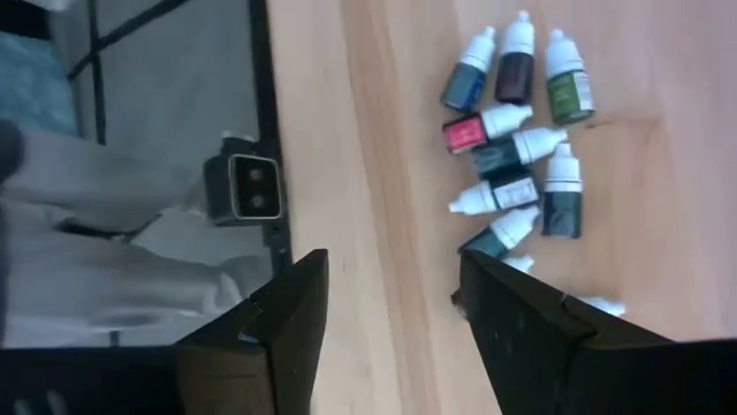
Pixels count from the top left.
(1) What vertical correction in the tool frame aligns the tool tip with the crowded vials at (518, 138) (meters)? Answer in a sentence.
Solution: Relative to where the jaws point in the wrist view, the crowded vials at (518, 138) is 0.019 m up.
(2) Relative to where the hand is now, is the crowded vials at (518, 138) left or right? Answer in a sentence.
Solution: To grasp the crowded vials at (518, 138), the jaws have to slide right.
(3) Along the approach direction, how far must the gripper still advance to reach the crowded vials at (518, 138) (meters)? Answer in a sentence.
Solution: Counting only the direction the gripper points, the crowded vials at (518, 138) is ahead of the jaw tips by 0.100 m.
